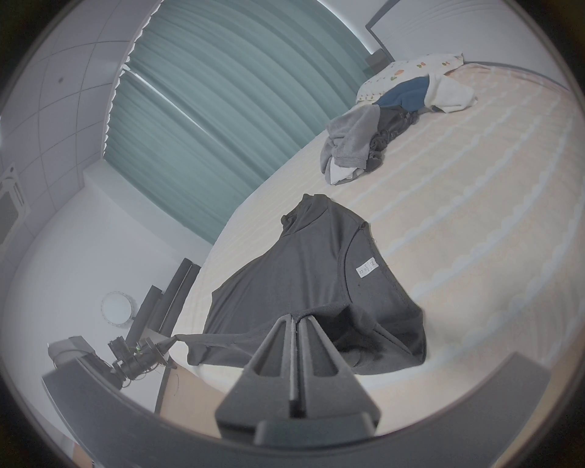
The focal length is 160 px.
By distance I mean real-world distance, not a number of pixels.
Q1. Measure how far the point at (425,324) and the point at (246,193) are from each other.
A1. approx 203.3 cm

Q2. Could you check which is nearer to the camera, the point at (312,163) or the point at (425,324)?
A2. the point at (425,324)

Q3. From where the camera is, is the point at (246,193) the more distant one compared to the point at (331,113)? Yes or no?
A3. yes

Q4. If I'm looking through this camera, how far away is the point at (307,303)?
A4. Depth: 25.0 cm.

